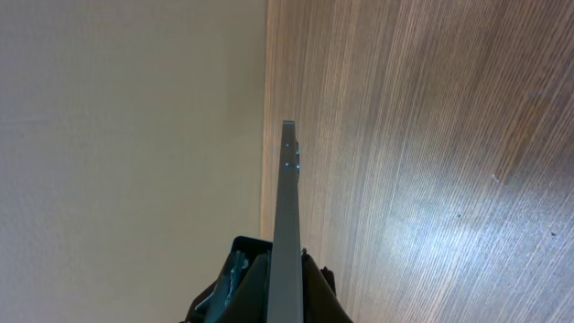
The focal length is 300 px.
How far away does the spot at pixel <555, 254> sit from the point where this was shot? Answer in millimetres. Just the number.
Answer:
279
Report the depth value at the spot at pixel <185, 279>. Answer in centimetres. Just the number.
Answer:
59.6
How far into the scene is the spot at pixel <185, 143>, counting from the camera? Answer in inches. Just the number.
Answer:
18.9
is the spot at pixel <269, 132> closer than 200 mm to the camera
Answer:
no
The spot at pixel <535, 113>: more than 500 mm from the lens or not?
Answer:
no
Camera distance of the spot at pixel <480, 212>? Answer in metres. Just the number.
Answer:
0.320
